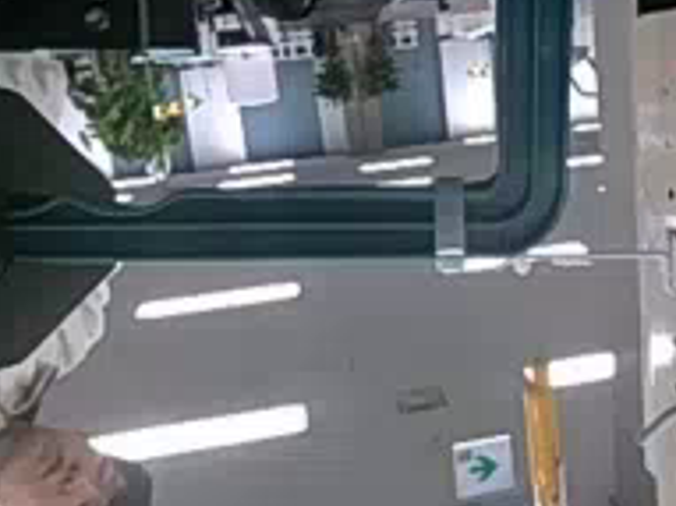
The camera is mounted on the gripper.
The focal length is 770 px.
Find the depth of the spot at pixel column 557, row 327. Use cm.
367.3
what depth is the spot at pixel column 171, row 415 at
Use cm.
377.2
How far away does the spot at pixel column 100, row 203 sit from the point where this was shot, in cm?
13.0
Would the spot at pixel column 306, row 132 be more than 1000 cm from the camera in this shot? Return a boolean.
False
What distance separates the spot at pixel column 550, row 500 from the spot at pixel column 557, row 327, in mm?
3401
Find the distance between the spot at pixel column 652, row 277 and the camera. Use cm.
44.2
